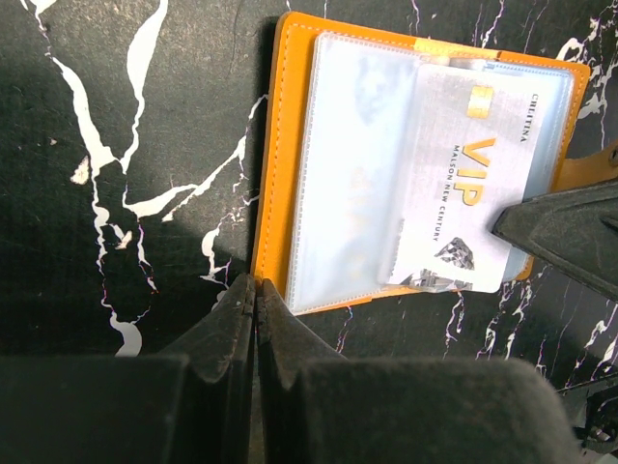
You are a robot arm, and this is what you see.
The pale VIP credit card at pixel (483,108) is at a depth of 0.158 m.
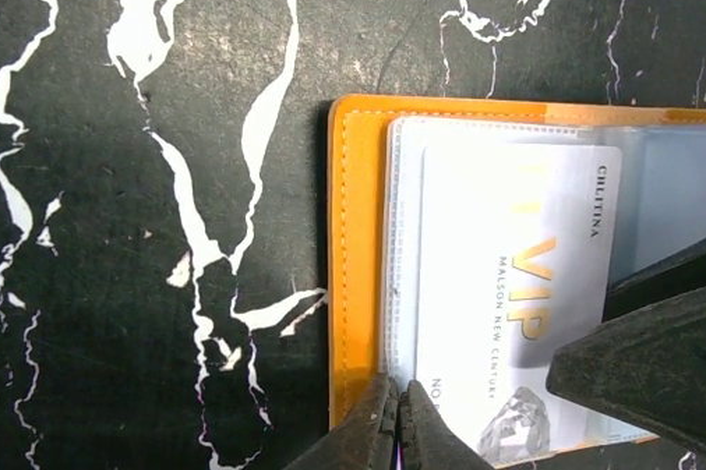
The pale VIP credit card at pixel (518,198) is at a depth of 0.147 m.
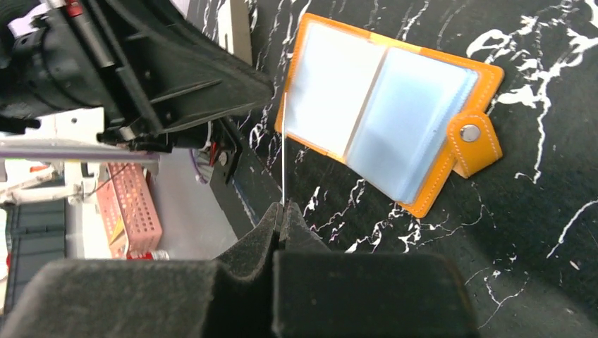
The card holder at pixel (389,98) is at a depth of 0.218 m.
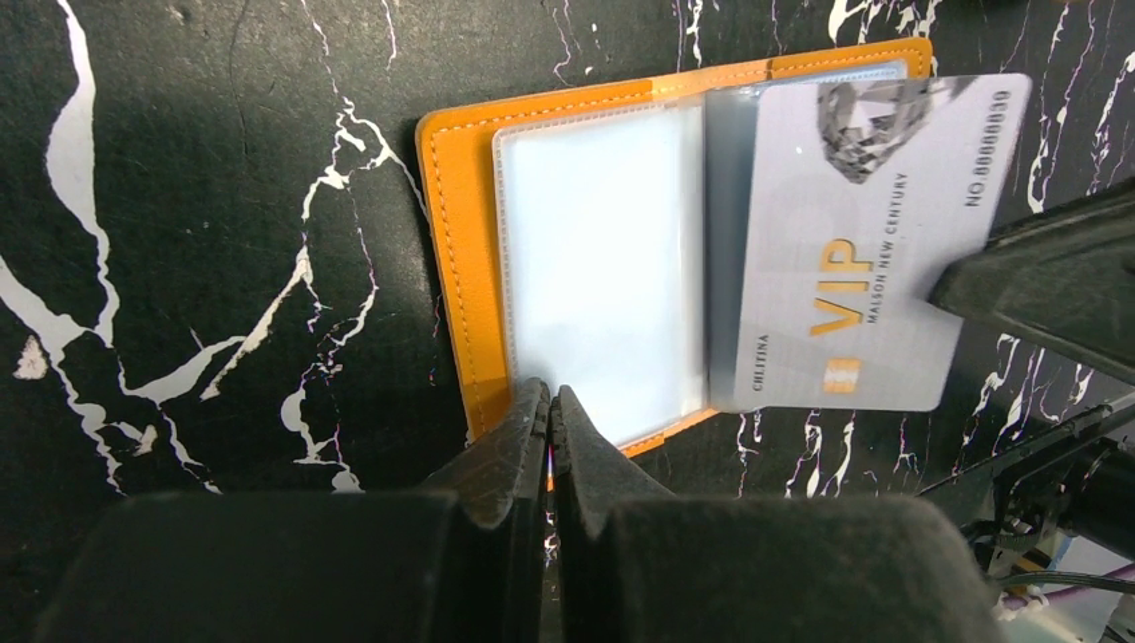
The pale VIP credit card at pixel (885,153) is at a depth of 0.128 m.
